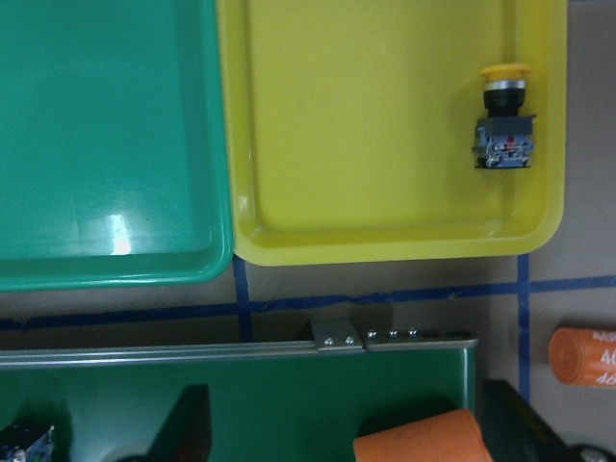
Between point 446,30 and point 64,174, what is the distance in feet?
1.047

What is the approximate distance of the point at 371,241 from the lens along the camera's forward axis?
34.3cm

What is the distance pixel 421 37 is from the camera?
13.74 inches

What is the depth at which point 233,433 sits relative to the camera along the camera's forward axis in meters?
0.313

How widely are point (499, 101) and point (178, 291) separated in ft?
0.953

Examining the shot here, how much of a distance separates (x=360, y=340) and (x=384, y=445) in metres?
0.070

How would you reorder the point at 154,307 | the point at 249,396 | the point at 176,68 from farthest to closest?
the point at 154,307, the point at 176,68, the point at 249,396

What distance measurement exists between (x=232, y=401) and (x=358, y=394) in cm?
8.8

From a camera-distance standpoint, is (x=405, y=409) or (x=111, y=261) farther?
(x=111, y=261)

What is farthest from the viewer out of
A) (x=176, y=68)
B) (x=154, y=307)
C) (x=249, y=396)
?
(x=154, y=307)

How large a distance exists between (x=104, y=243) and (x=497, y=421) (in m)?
0.317

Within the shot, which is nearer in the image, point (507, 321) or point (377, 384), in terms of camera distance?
point (377, 384)

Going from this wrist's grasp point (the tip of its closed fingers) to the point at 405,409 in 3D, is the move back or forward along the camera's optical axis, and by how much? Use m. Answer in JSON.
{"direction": "forward", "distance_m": 0.156}

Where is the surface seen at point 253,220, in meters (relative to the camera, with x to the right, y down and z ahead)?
(-0.045, -0.008, 0.356)

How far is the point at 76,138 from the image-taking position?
347 mm

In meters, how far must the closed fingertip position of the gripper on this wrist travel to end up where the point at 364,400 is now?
0.168

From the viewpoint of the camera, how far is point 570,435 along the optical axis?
39.7 cm

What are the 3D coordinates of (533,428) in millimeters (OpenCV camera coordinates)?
(57, 50, 113)

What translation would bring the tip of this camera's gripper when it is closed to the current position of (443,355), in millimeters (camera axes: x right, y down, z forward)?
(81, 29, 152)

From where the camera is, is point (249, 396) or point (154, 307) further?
point (154, 307)

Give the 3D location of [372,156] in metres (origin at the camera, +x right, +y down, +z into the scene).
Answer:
(0.050, -0.060, 0.358)

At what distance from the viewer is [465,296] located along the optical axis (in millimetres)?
377

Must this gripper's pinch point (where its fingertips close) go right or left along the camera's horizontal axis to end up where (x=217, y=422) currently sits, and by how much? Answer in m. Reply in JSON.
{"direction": "left", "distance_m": 0.077}

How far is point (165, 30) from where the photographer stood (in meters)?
0.339

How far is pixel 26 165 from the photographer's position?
13.70 inches

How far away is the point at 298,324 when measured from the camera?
375mm

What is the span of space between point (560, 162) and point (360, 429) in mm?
247
